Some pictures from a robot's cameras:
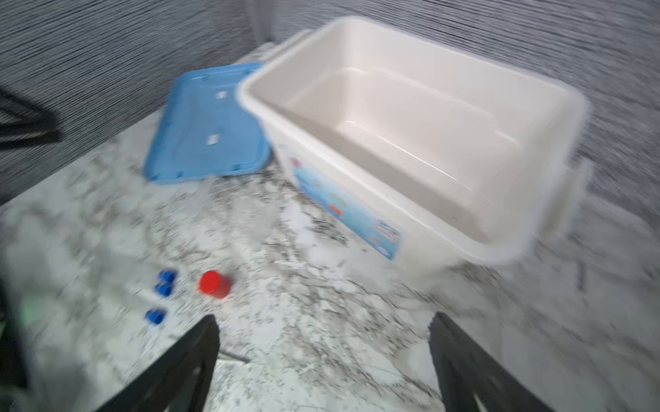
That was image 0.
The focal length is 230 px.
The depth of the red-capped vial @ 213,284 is 301mm.
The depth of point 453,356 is 79mm.
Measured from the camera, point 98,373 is 291mm away.
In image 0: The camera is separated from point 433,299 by 308mm.
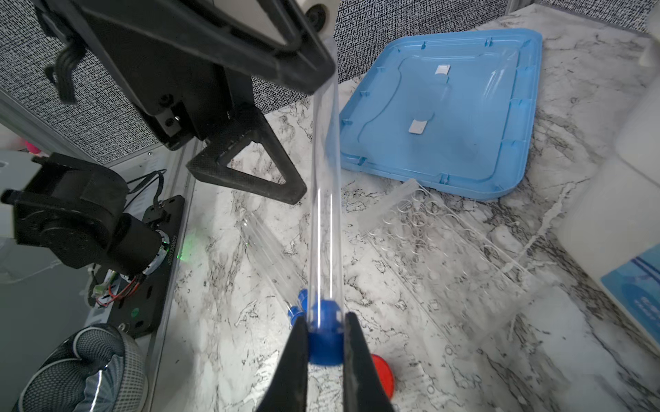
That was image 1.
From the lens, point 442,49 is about 424mm away.
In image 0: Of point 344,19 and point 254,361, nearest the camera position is point 254,361.
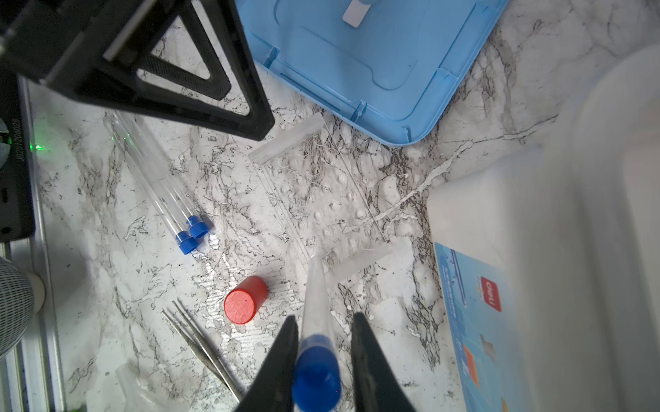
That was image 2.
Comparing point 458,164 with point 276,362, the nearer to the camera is point 276,362.
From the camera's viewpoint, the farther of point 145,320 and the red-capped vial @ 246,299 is point 145,320.
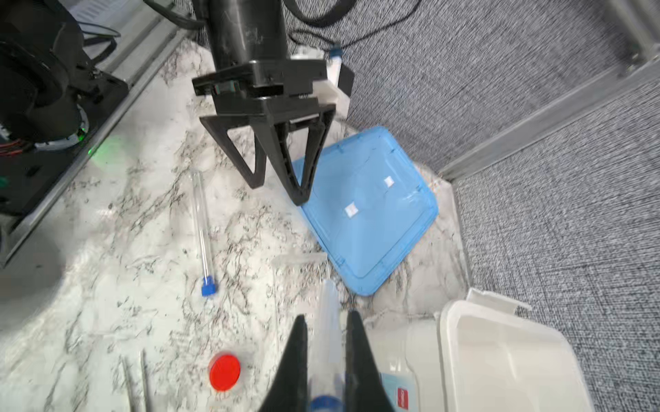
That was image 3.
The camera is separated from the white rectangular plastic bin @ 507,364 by 334mm.
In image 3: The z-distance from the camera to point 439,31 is 426mm.
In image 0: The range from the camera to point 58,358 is 302mm.
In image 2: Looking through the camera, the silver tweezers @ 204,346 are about 236mm away.
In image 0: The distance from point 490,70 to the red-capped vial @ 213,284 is 426mm.
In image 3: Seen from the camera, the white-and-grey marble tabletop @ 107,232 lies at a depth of 260mm.
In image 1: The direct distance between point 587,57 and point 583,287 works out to 329mm.
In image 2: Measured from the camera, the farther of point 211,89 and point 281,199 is point 281,199.
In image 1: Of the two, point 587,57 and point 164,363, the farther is point 587,57.
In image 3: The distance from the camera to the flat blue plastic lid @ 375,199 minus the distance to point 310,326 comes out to 152mm.
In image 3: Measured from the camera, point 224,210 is 331mm away.
